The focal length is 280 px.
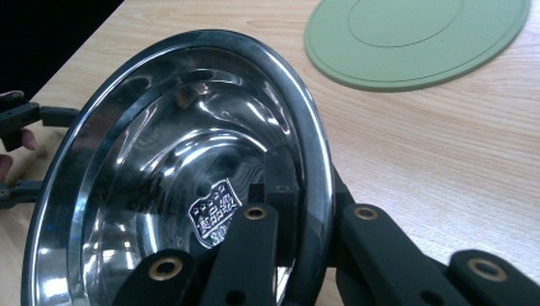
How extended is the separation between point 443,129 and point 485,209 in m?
0.052

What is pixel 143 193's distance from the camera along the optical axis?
5.31 inches

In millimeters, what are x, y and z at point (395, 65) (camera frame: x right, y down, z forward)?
(92, -63, 201)

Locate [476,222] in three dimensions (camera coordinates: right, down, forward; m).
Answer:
(0.105, 0.035, 0.139)

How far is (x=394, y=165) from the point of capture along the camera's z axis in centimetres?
16.9

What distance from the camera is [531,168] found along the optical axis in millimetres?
142

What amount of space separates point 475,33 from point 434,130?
0.081 m

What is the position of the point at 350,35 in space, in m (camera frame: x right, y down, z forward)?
(0.069, -0.099, 0.232)

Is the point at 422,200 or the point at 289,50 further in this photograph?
the point at 289,50

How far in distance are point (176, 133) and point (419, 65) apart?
0.556ft

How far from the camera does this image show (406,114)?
0.598ft

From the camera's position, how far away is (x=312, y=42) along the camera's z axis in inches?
9.68

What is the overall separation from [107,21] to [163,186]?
478 mm

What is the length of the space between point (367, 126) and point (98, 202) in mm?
162

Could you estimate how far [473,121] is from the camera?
164 mm

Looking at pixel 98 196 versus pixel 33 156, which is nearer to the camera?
pixel 98 196

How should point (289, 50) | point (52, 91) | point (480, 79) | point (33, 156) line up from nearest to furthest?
point (480, 79), point (289, 50), point (33, 156), point (52, 91)

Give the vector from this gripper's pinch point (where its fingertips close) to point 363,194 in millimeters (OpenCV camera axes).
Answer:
(48, 19, 55)

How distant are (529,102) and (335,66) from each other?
0.122 meters

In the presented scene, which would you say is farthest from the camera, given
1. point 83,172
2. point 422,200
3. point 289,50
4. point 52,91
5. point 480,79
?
point 52,91

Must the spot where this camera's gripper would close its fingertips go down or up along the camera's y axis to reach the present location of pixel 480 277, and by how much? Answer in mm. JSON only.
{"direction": "down", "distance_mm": 17}

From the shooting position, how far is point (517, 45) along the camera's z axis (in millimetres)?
177

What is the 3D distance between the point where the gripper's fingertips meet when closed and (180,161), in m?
0.059

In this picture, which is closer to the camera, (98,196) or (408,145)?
(98,196)

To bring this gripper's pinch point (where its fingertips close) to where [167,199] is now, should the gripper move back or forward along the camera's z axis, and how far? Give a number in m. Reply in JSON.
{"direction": "forward", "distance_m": 0.023}

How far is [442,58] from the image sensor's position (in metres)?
0.189

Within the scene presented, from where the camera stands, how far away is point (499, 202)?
14.0 centimetres
